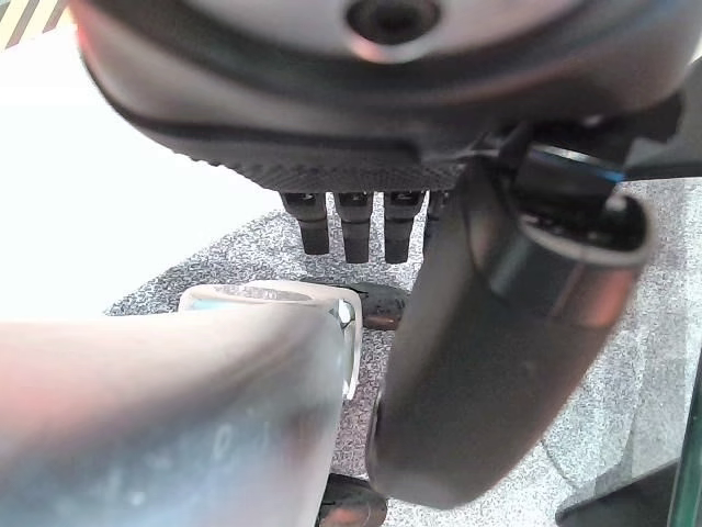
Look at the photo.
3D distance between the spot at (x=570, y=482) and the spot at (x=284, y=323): 60.6 cm
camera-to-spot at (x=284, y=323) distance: 14.9 cm
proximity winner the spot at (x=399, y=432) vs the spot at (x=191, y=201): The spot at (x=399, y=432)
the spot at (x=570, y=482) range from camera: 53.0 cm
